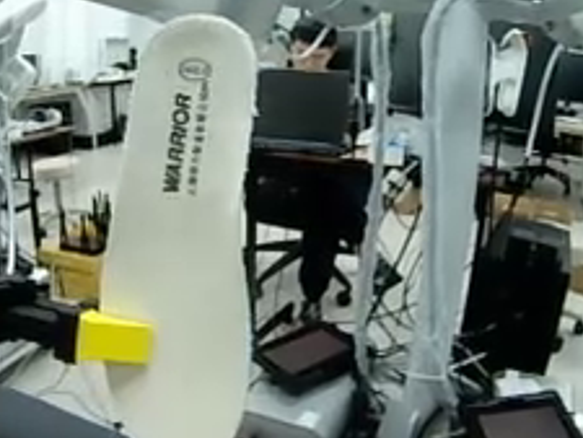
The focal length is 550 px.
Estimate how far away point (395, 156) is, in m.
1.464
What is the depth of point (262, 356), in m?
1.310
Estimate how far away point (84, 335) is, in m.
0.272
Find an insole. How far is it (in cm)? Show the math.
Position in the image: (172, 270)
Endpoints: (110, 241), (242, 244)
Apparent size = √((242 - 110)² + (244 - 241)²) = 132 px
Physical size ≈ 7.2 cm
Depth = focal length · physical size / apparent size = 550 · 7.2 / 132 = 30.0 cm
